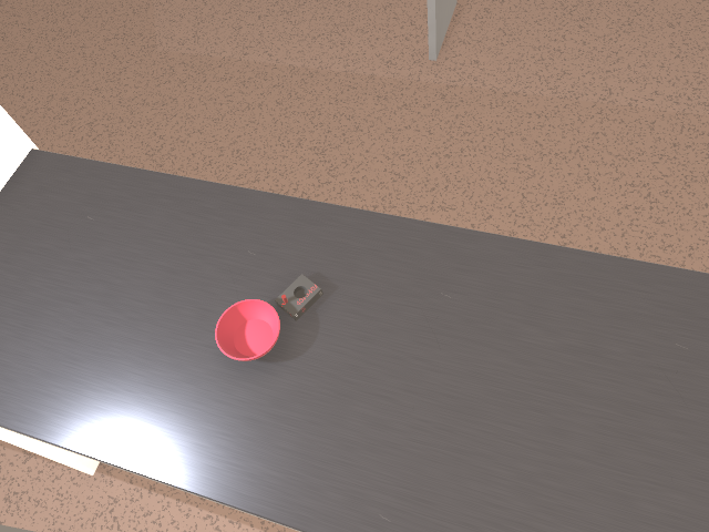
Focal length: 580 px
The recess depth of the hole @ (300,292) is 1.2 cm.
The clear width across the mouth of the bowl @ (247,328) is 9.9 cm.
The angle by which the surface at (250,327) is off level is 0 degrees.
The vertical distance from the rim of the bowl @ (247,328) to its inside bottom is 3.3 cm.
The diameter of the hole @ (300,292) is 2.3 cm.
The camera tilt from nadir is 32 degrees.
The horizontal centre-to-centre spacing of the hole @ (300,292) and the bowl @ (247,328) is 10.4 cm.
